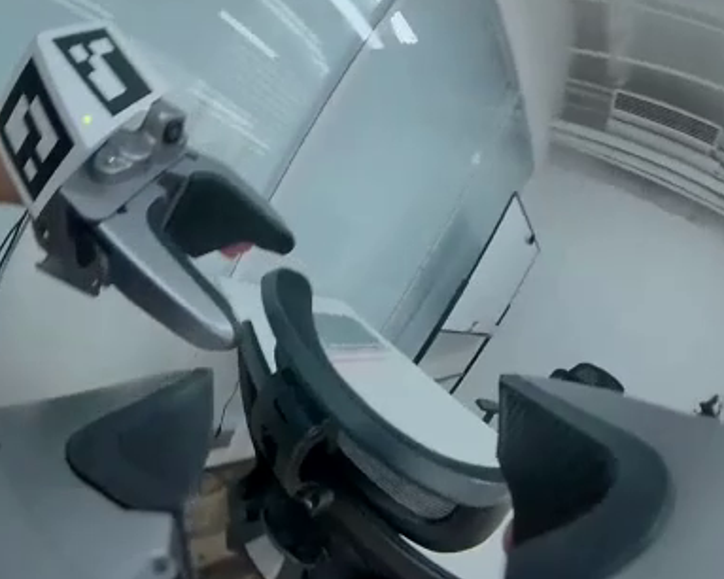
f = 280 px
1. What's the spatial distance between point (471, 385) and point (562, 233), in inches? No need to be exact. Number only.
63
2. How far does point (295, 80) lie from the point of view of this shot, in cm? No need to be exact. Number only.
65
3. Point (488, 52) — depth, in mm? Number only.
1112
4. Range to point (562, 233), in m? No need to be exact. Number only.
2.28
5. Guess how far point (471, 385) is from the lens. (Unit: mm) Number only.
2597
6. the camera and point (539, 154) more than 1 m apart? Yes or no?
Yes
